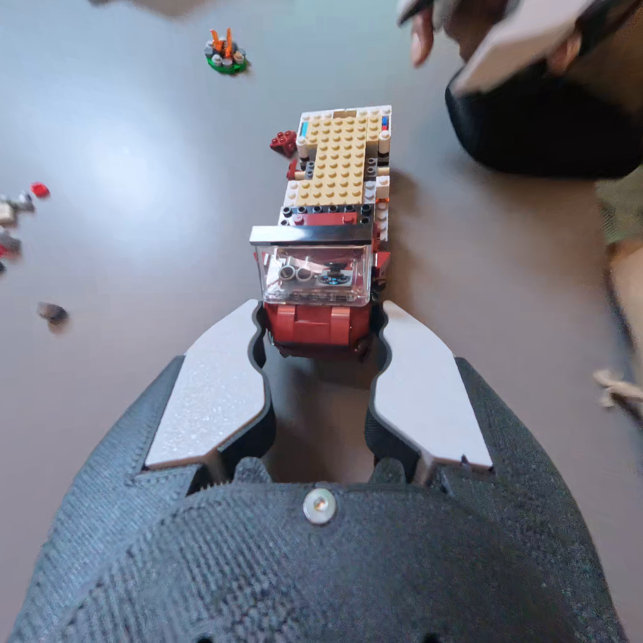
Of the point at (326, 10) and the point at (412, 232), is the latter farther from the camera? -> No
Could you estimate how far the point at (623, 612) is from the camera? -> About 0.138m
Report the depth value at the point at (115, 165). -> About 0.183m
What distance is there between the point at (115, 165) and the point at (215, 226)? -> About 0.081m
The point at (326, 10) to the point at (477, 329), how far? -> About 0.347m
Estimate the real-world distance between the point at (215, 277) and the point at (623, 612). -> About 0.284m
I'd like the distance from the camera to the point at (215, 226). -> About 0.180m
